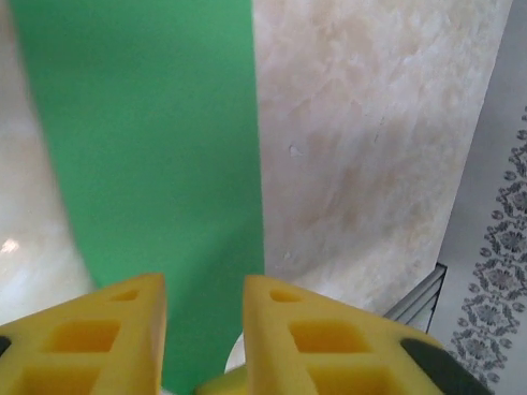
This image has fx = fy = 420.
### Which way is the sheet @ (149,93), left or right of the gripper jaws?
Left

